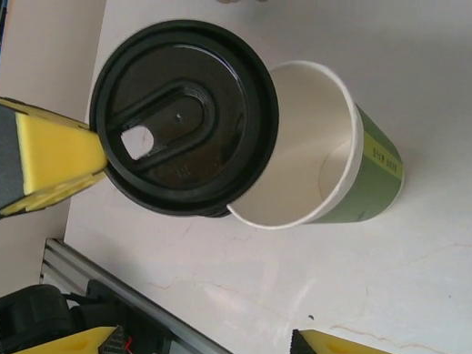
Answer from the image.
In this photo, the way the black lid near (185, 81) must go, left or right, to reach the cup near (333, 170) is right.
the depth move for the black lid near (185, 81) to reach the cup near (333, 170), relative to the camera, is farther
The cup near (333, 170) is the target; the vertical direction the black lid near (185, 81) needs to travel in the image is down.
